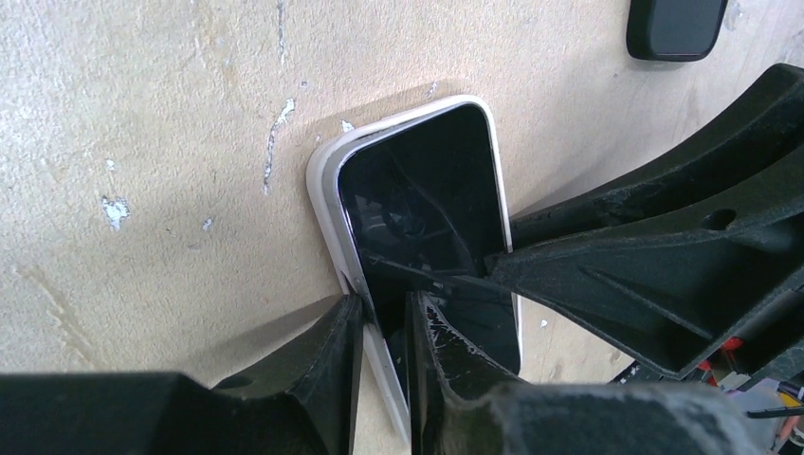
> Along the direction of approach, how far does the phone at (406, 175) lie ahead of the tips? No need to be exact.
3 centimetres
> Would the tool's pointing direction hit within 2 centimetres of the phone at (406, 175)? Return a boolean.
false
